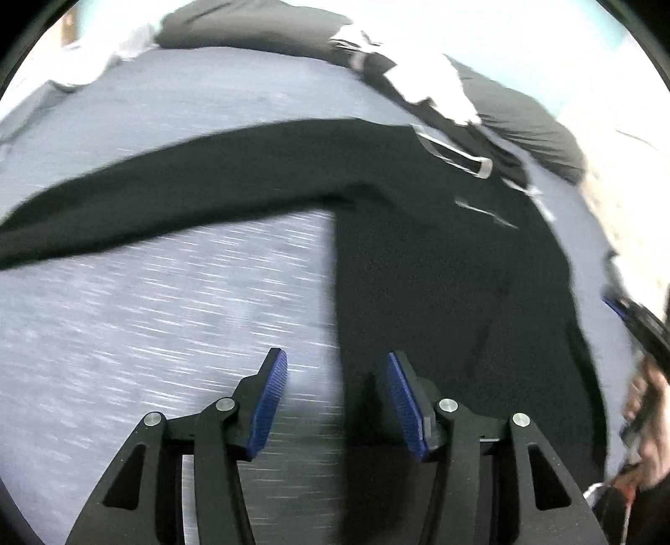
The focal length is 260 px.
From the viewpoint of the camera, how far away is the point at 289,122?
252mm

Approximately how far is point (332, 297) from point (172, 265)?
115 mm

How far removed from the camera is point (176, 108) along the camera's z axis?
0.823 feet

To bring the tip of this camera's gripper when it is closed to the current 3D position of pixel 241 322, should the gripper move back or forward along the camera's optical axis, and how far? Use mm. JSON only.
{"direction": "forward", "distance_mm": 22}

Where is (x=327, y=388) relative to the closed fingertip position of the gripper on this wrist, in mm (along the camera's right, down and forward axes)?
(-4, 26, 15)

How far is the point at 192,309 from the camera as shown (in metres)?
0.145

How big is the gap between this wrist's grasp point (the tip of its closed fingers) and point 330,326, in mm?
37

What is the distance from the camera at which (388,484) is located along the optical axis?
11.9cm

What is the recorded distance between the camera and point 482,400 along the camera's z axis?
0.165 metres

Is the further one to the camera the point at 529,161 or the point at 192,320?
the point at 529,161

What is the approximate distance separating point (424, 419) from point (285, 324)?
11.0 centimetres

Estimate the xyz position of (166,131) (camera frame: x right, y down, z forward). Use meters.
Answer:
(-0.203, -0.185, 0.220)

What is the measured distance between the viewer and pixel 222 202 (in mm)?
170

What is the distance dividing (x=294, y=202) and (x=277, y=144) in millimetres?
78

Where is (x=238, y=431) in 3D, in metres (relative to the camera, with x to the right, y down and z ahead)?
(-0.029, 0.044, 0.066)

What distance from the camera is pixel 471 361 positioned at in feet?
0.593

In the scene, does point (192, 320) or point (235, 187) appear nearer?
point (192, 320)

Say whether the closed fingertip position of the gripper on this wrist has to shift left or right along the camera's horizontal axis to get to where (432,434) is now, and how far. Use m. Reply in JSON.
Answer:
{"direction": "right", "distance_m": 0.030}

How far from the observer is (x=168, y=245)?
15.8 cm

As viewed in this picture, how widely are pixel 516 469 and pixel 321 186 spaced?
214 mm

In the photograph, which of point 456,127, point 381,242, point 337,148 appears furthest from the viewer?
point 456,127

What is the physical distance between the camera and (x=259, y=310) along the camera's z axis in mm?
160

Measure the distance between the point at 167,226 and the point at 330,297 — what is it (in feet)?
0.434

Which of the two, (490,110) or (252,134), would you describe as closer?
(252,134)

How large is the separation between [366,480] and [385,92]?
66.8 centimetres

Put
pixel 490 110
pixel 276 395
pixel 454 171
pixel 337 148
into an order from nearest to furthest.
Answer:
pixel 276 395 → pixel 337 148 → pixel 454 171 → pixel 490 110

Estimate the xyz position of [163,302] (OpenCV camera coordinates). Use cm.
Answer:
(-11.0, 1.1, 14.0)
